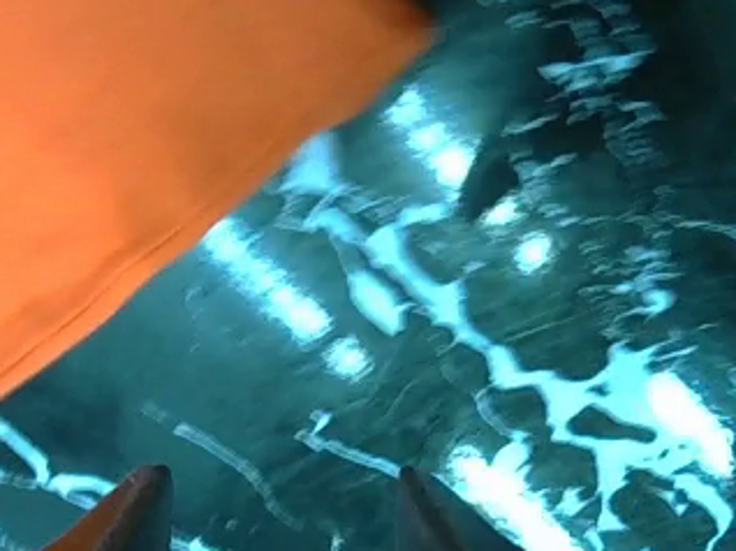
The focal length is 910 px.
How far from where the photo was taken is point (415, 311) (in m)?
0.18

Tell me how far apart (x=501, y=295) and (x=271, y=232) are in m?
0.04

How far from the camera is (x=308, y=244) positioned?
0.571ft

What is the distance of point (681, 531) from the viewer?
20.5 cm

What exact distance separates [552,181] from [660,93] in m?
0.02

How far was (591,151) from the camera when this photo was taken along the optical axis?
15.1cm

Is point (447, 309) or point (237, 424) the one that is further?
point (237, 424)

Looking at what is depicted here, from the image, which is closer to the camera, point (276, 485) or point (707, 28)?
point (707, 28)

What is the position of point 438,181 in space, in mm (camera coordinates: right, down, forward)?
(12, -16, 160)

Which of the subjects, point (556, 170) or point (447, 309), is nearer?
point (556, 170)

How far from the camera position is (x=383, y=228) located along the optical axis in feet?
0.55

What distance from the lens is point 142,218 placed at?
0.17 m

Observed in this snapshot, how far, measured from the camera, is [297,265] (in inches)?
6.99

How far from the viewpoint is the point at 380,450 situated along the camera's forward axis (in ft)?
0.68

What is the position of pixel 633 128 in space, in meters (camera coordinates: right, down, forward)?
(0.041, -0.022, 0.148)

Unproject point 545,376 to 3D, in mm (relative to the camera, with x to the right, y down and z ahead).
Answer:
(35, 20, 183)

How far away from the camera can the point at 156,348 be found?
20.0cm

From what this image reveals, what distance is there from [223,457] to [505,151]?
0.362 ft

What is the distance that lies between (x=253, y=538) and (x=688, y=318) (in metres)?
0.13

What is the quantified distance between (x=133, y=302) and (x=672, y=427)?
11.5cm

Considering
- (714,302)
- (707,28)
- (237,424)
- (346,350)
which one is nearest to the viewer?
(707,28)

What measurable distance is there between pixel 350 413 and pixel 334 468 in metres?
0.02

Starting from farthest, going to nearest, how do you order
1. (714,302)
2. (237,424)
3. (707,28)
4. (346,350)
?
(237,424) > (346,350) > (714,302) > (707,28)
